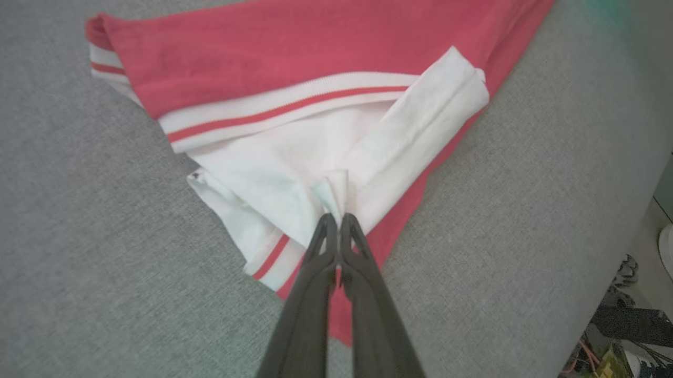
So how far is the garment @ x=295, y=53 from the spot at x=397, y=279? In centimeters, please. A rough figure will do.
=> about 13cm
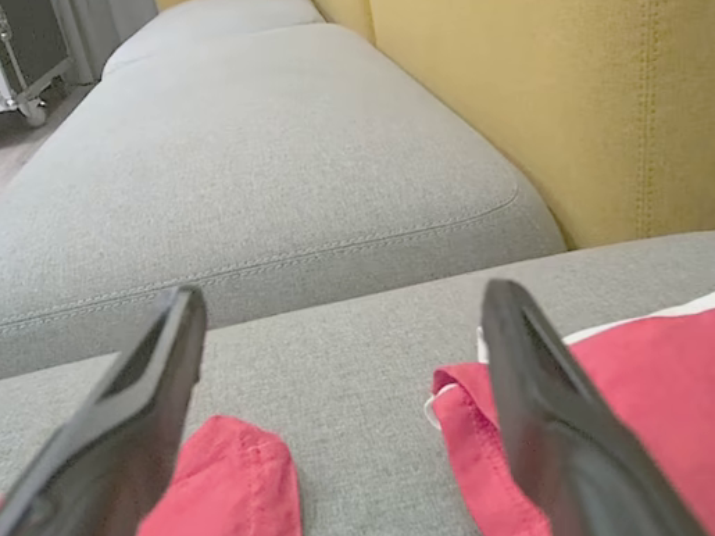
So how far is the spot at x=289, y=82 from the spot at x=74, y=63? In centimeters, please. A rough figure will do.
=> about 283cm
